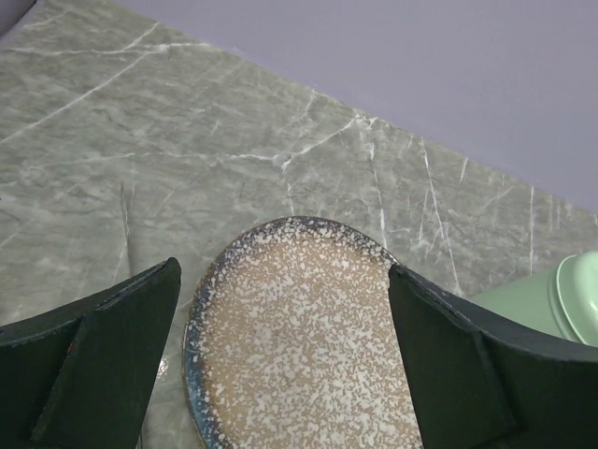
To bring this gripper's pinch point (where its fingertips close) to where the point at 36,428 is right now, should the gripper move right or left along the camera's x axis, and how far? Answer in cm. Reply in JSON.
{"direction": "left", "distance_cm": 4.6}

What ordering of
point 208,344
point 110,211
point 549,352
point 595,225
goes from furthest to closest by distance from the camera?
point 595,225 → point 110,211 → point 208,344 → point 549,352

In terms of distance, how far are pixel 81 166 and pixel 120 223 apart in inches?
2.76

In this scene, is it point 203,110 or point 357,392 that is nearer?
point 357,392

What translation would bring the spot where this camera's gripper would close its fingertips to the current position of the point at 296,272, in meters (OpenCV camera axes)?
(0.005, 0.030, 0.236)

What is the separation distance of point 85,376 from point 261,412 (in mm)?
261

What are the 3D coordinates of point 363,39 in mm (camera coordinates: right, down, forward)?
(85, -243, 472)

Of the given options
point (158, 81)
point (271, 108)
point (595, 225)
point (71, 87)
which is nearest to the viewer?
point (71, 87)

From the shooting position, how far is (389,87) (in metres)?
0.53

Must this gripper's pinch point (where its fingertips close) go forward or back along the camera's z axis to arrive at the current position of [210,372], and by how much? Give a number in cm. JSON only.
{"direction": "forward", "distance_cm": 16.1}

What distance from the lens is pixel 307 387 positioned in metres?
0.34

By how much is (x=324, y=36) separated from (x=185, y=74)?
0.610ft

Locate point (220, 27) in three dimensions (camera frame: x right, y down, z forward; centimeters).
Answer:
(-10.3, -26.3, 48.0)

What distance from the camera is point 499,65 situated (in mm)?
477

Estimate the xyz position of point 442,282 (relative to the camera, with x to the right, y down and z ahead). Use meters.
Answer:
(0.187, 0.071, 0.470)

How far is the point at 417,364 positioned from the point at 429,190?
1.517 ft

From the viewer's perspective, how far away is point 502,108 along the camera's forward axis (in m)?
0.53

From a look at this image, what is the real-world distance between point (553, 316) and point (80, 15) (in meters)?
0.61

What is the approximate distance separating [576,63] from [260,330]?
51.0 cm

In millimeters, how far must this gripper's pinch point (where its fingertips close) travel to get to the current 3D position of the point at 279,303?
223

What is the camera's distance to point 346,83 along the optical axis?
52.8 cm

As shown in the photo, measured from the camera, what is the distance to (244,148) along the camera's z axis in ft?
1.45

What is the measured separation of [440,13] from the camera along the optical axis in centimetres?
43.3

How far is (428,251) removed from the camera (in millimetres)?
484

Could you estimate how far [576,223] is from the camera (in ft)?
2.15

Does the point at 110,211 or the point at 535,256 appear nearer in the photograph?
the point at 110,211

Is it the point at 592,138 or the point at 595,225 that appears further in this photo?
the point at 595,225
